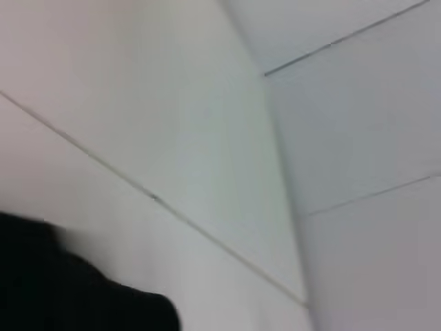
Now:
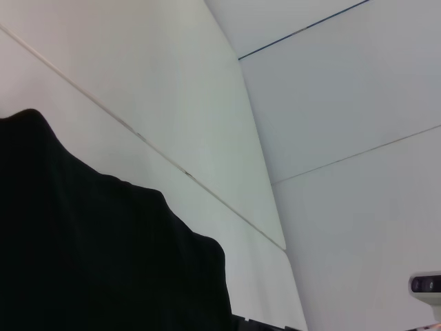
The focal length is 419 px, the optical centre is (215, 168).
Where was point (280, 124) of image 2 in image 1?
[308, 147]
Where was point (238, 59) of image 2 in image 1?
[264, 75]
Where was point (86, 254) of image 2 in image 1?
out of view
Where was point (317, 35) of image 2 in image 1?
[355, 45]
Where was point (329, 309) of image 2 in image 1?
out of view
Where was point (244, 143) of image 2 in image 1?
[259, 167]
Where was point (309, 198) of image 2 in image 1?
[341, 240]
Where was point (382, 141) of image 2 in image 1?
out of view
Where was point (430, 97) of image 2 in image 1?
out of view
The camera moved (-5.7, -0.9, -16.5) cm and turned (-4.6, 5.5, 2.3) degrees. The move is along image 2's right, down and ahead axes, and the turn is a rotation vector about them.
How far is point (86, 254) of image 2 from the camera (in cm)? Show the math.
Match in image 1: out of view, so can't triangulate
Estimated depth ~ 29.6 cm
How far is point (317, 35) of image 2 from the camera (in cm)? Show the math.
Match in image 1: (355, 45)
Lens distortion: small
Corrected for the turn = (355, 45) rotated by (4.6, -5.5, -2.3) degrees = (309, 7)
Disparity in y = 7 - 35 = -28 px
Pixels from centre = 7 - 168 = -161 px
Depth = (focal length * move down - pixels from centre * move ahead) / disparity = (419 * (-0.9) - (-161) * (-16.5)) / (-28) = (-377.1 - 2656.5) / (-28) = -3033.6 / (-28) = 108.3 cm
